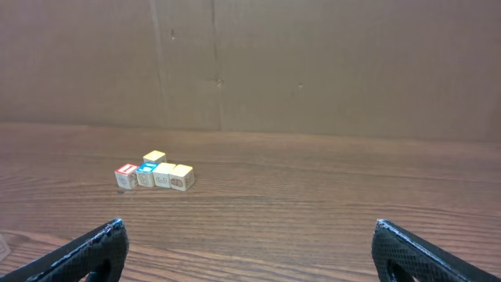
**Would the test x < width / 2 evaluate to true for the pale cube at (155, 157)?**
yes

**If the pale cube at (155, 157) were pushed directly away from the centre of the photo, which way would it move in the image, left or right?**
left

